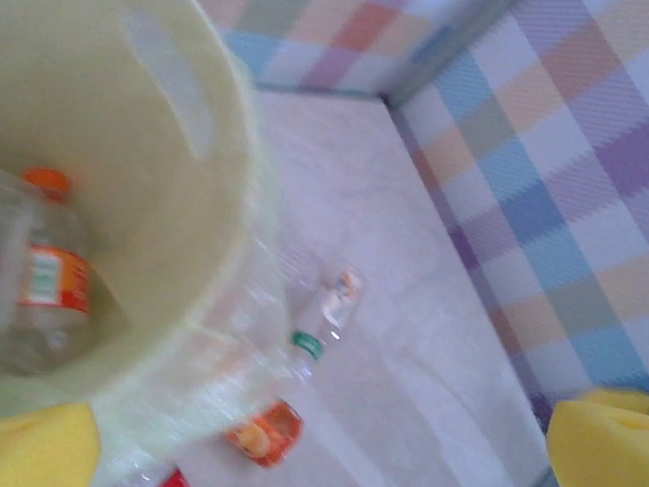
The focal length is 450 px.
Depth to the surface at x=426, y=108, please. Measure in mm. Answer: roughly 905 mm
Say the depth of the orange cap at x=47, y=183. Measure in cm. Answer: roughly 32.5 cm
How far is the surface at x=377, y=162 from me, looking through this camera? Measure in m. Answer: roughly 0.788 m
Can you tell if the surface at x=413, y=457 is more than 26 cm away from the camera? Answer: yep
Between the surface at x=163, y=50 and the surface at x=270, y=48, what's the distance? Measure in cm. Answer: roughly 44.9 cm
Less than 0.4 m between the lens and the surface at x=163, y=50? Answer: yep
